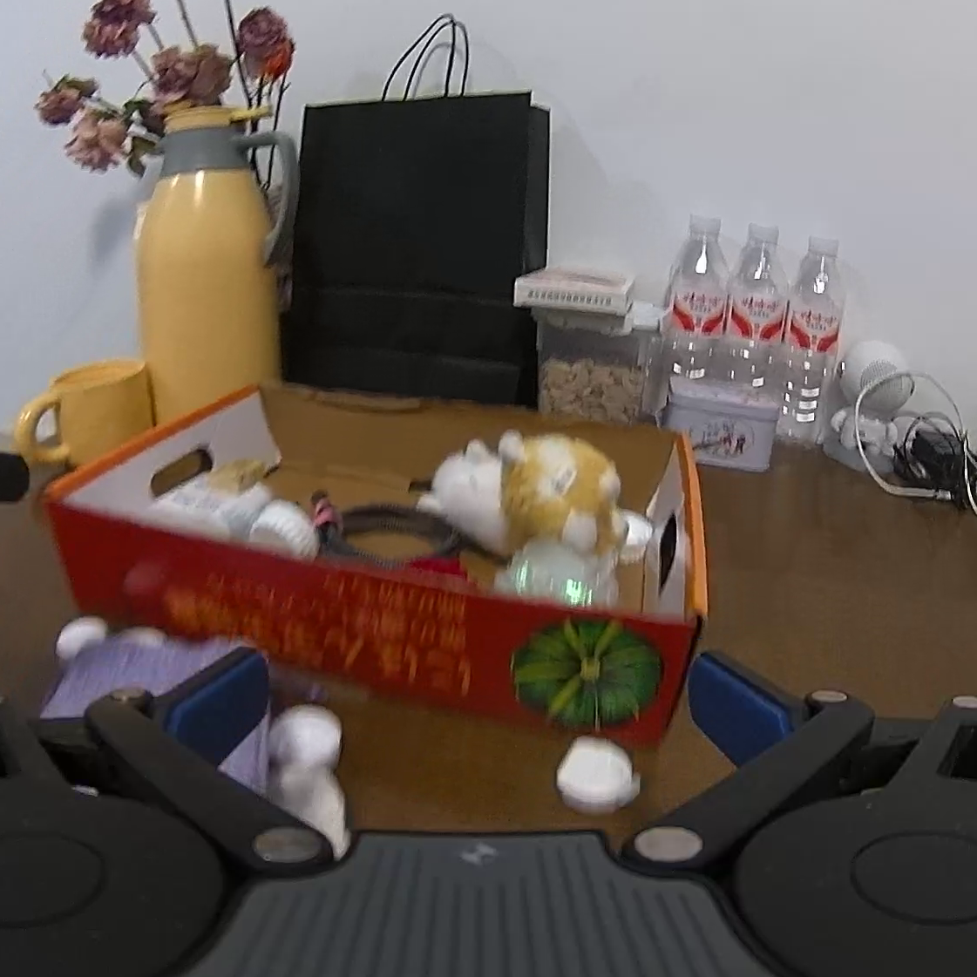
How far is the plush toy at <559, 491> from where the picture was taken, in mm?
295 millimeters
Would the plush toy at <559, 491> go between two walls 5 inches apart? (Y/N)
Y
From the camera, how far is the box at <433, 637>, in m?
0.251 meters
